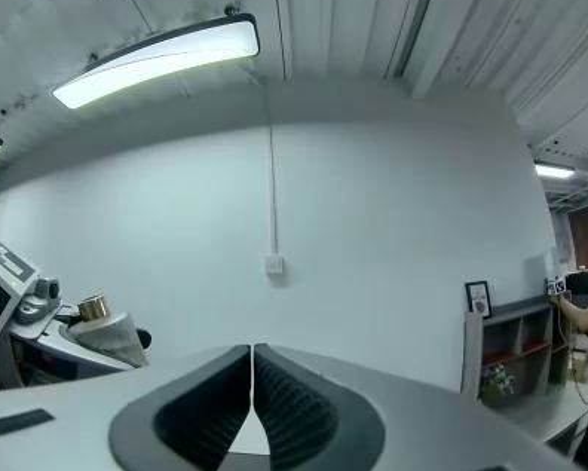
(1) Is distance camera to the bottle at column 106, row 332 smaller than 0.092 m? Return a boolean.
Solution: False
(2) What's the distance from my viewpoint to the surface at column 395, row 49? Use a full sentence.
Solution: The range from the camera to the surface at column 395, row 49 is 1.200 m.
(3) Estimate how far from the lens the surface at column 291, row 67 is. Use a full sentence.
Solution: In camera coordinates, the surface at column 291, row 67 has a depth of 1.313 m.
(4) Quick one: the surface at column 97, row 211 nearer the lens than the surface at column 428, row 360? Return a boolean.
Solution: False
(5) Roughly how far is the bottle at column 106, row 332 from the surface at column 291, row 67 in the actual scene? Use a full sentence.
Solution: The 3D distance between the bottle at column 106, row 332 and the surface at column 291, row 67 comes to 1.686 m.
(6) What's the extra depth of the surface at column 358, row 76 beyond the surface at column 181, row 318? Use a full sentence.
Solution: In this image, the surface at column 358, row 76 is behind the surface at column 181, row 318 by roughly 0.335 m.
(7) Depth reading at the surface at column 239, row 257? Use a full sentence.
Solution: From the viewpoint of this photo, the surface at column 239, row 257 is 1.130 m away.
